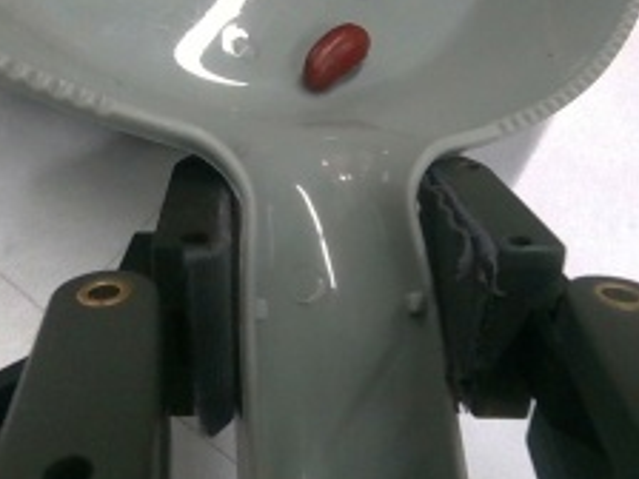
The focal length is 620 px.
how far away is the spot at pixel <44, 15> from the camera in this shot
Use a full sentence.
Answer:
The spot at pixel <44, 15> appears at a camera distance of 4.1 in.
Please tell me the depth of the spot at pixel <435, 218> as seen from the camera. Use a full sentence.
Answer:
Along the camera's viewing axis, the spot at pixel <435, 218> is 3.7 in out.
What depth does the camera see the spot at pixel <520, 155> at? Use a full sentence.
Answer:
The estimated depth of the spot at pixel <520, 155> from the camera is 5.8 in.
